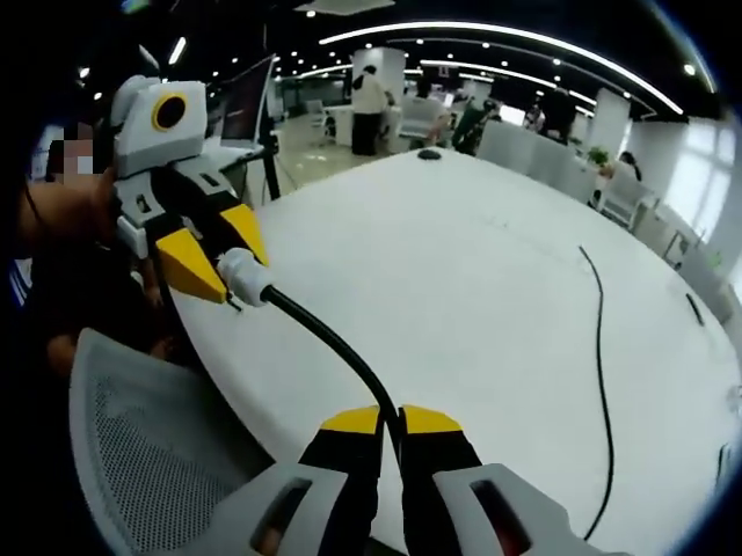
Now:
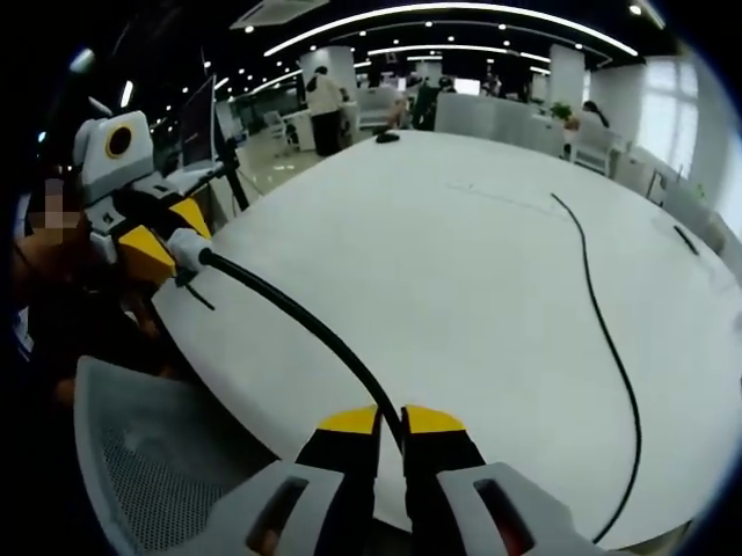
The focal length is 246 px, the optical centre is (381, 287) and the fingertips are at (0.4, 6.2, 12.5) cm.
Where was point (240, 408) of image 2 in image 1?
[244, 407]
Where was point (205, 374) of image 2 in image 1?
[215, 373]
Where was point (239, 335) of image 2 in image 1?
[257, 341]
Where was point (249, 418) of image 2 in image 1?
[251, 417]
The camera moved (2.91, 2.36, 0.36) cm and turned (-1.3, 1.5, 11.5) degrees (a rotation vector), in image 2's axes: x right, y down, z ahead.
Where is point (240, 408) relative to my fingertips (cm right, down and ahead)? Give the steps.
Same point in image 1: (244, 407)
Lens distortion: too large to triangulate
Depth ≈ 21.1 cm
Right of the camera ≈ -15.3 cm
Down from the camera ≈ 13.2 cm
From the fingertips = (right, down, depth) − fingertips = (-15.3, 13.2, 21.1) − (0.4, 6.2, 12.5) = (-15.7, 7.0, 8.6) cm
Is that point where the fingertips would close? no
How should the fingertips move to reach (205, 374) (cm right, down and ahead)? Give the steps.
Same point in image 1: (215, 373)
Lens distortion: too large to triangulate
Depth ≈ 23.9 cm
Right of the camera ≈ -22.4 cm
Down from the camera ≈ 11.2 cm
From the fingertips = (right, down, depth) − fingertips = (-22.4, 11.2, 23.9) − (0.4, 6.2, 12.5) = (-22.8, 5.0, 11.4) cm
Is that point where the fingertips would close? no
